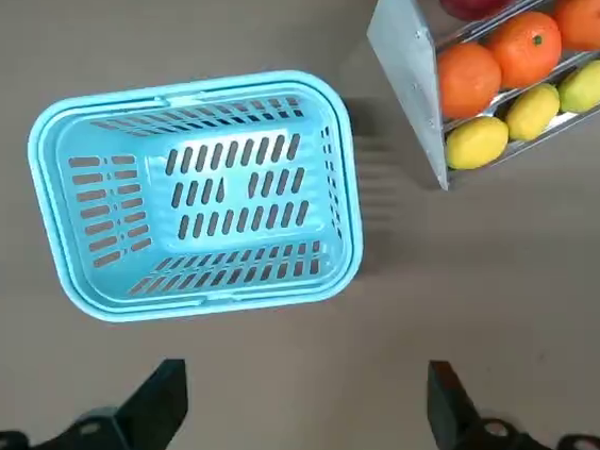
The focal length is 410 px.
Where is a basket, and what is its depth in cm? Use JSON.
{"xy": [346, 185], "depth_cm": 41.5}
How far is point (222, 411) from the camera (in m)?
0.651
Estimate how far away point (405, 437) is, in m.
0.657
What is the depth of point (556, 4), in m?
0.413
